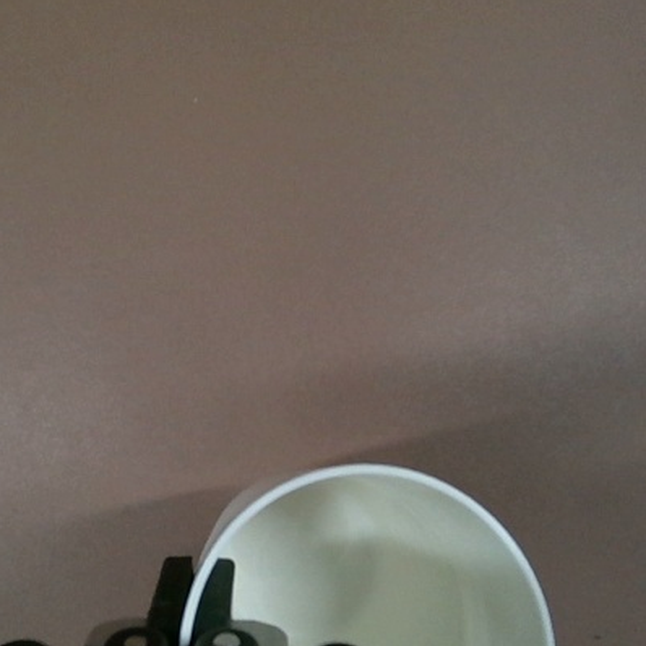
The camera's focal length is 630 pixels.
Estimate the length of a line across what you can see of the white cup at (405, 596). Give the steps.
Real span: about 8.6 cm
Endpoints: (200, 560), (550, 623)
Apparent span = sqrt((550 - 200)^2 + (623 - 560)^2) = 356 px
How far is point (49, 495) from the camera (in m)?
0.248
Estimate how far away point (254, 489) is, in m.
0.234
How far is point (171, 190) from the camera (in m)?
0.252
